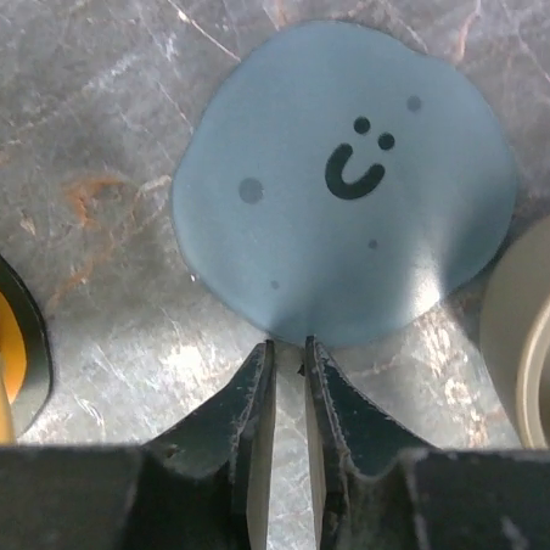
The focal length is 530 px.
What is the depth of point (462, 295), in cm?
14.4
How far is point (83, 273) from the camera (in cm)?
15.4
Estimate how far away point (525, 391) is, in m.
0.096
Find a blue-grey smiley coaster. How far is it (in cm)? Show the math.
Location: (346, 177)
Edge pixels: (225, 302), (456, 70)
Size in the image = sqrt((456 - 225)^2 + (302 - 70)^2) = 327 px
True size: about 8.6 cm
Depth = focal length * true size / size in the image = 530 * 8.6 / 327 = 13.9 cm
